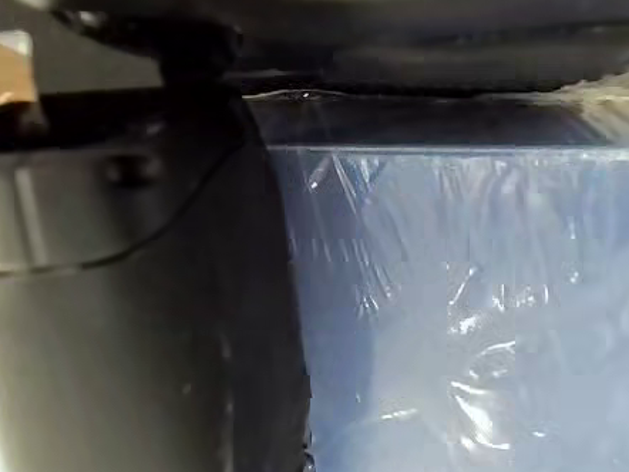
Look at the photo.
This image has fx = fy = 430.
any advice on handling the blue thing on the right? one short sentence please grip it gently, since the thin shiny film looks slippery and could tear.
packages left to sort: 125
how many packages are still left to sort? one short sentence there are 125 packages left to sort.
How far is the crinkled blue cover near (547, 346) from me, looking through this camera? roughly 0.089 m
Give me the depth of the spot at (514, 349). roughly 0.090 m
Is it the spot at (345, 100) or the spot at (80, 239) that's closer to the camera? the spot at (80, 239)
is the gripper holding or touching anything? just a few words can't tell from this view
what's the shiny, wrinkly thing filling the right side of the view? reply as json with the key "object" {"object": "something blue covered in clear plastic wrap"}
